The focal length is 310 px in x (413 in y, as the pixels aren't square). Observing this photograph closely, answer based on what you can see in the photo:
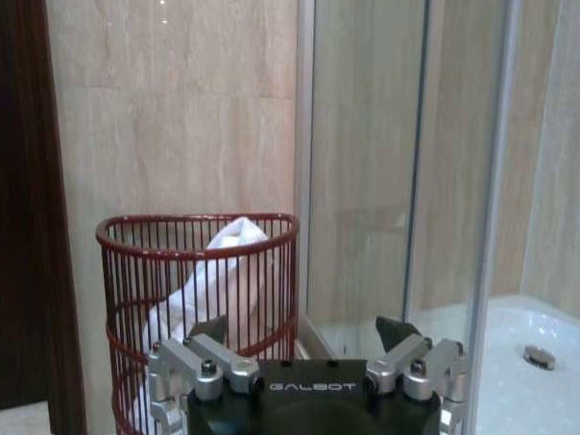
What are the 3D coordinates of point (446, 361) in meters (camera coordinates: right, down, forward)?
(0.069, 0.048, 0.138)

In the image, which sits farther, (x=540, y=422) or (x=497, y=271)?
(x=497, y=271)

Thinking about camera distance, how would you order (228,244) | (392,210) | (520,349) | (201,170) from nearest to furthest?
(392,210) < (228,244) < (201,170) < (520,349)

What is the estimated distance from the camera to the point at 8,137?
654 mm

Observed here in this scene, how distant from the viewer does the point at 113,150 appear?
629 mm

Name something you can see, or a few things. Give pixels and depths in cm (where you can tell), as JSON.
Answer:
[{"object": "hamper", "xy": [203, 314]}, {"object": "towel", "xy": [206, 276], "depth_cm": 48.4}]

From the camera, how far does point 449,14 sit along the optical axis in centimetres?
36.0

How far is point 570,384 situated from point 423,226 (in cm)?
66.2

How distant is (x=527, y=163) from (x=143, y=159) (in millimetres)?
1095

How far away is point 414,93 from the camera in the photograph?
0.401 meters

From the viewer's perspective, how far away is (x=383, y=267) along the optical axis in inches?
18.37

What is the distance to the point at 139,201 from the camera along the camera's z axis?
0.656m

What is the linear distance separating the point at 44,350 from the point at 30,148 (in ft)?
1.007

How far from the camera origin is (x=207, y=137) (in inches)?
26.75

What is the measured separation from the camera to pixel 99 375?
0.678m

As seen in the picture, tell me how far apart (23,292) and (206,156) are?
48.8 centimetres

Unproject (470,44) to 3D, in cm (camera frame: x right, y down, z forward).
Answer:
(19.9, -14.3, 34.6)

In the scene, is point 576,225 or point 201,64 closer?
point 201,64
